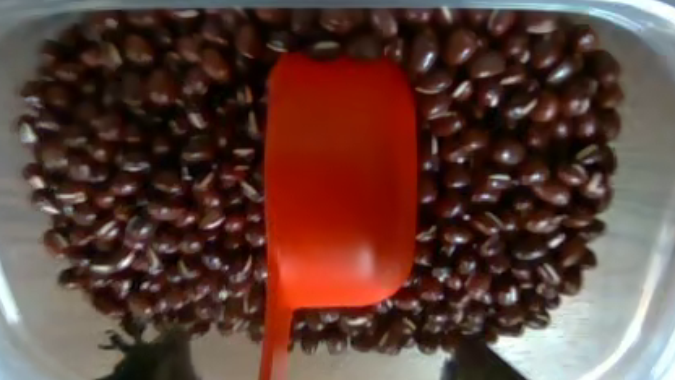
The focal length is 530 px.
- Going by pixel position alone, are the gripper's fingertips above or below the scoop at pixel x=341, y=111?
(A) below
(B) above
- A
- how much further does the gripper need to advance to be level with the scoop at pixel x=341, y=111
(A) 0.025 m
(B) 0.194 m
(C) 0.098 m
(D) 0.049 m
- A
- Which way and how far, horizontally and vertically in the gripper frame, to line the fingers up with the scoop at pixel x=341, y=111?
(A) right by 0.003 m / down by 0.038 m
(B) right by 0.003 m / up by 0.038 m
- B
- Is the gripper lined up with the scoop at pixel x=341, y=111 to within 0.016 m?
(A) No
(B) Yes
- A
